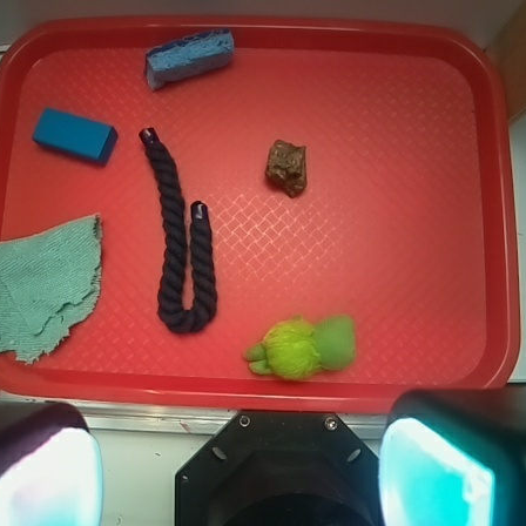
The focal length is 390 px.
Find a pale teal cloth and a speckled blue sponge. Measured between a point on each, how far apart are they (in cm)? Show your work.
Pale teal cloth: at (36, 285), depth ≈ 31.8 cm
Speckled blue sponge: at (189, 56), depth ≈ 32.3 cm
Gap across the image ≈ 23.3 cm
Depth gap = 32.3 − 31.8 = 0.5 cm
Straight-line distance = √(gap across the image² + depth gap²) = √(23.3² + 0.5²) = 23.3 cm
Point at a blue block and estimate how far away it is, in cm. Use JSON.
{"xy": [76, 134], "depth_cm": 32.5}
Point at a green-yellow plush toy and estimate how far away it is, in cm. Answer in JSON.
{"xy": [304, 348], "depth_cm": 28.9}
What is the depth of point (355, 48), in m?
0.338
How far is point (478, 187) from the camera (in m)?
0.328
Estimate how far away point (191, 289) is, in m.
0.320
